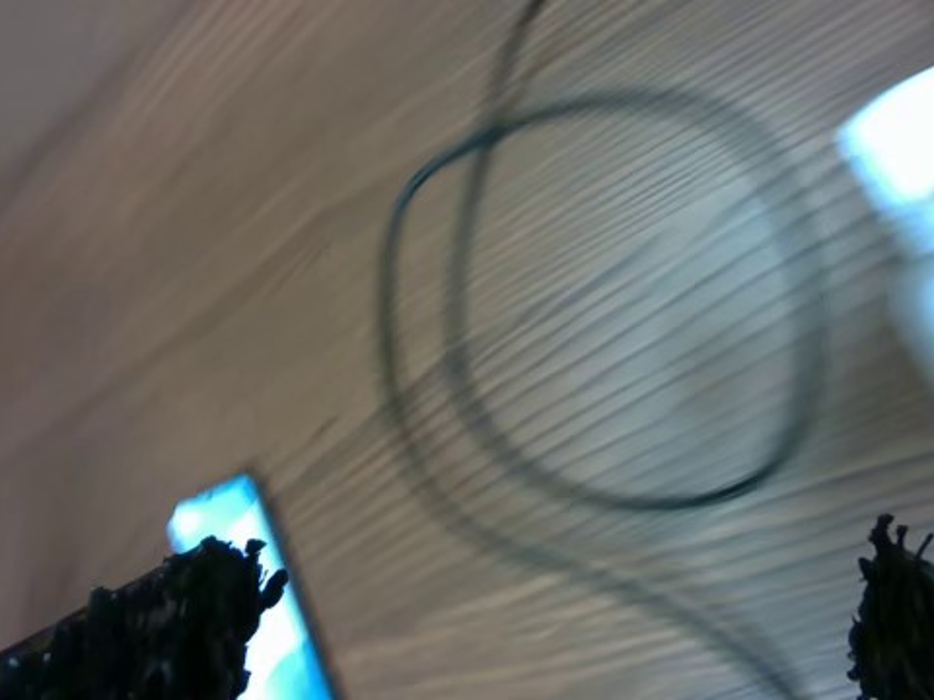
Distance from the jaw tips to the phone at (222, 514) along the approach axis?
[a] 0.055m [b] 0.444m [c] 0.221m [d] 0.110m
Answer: c
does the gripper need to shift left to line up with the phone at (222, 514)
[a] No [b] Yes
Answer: b
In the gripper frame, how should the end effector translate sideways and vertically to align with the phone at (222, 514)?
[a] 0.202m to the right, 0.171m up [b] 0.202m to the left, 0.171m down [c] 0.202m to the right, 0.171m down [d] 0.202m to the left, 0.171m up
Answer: b
